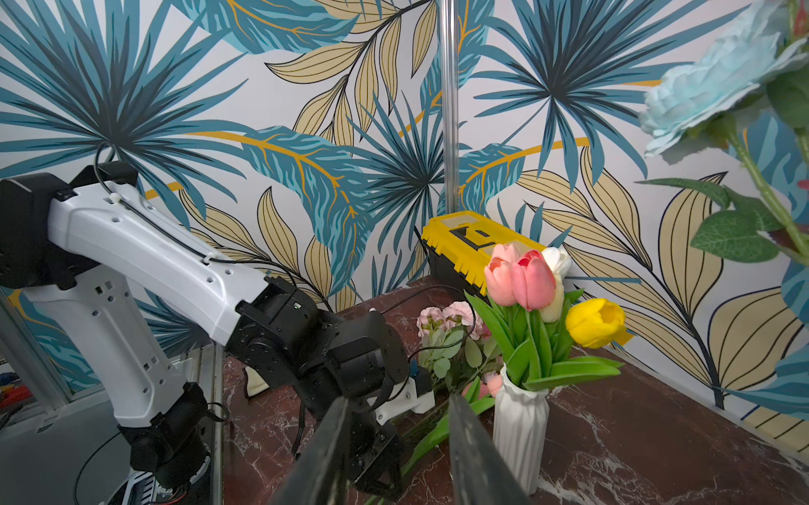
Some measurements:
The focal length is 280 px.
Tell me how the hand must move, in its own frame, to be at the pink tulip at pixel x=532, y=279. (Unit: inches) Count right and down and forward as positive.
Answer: 4.3, 1.5, 5.5
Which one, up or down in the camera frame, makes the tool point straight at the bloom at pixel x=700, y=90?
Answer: up
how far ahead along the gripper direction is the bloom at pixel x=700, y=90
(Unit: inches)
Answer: 5.0
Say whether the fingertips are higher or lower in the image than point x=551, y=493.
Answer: higher
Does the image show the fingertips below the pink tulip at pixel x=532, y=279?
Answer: yes
